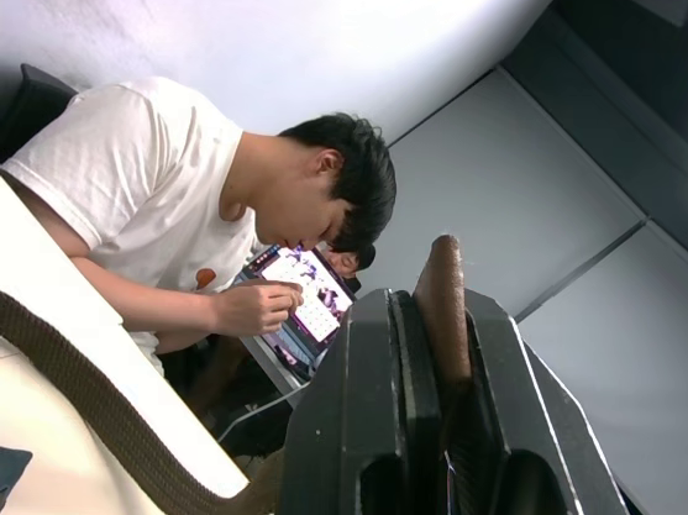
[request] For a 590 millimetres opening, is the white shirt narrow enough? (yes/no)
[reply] yes
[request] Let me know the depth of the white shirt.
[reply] approximately 624 millimetres
